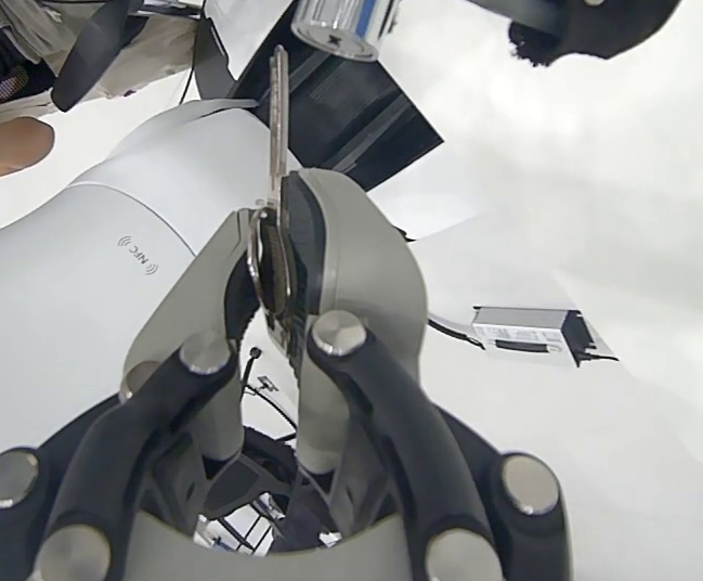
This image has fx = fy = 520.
point (602, 244) distance from point (385, 12) (inches) = 14.7
point (482, 528) depth value (inches) = 2.7
nearer to lens (point (659, 306) / point (600, 142)) = point (600, 142)
distance between point (482, 528) and point (697, 141) (inches) = 13.6
camera-to-point (493, 384) distance (inches) = 71.6
farthest of point (602, 244) and point (697, 141) = point (602, 244)
point (385, 12) distance from lens (inches) = 3.6
distance between point (659, 306) and point (600, 142) (inches) = 5.8
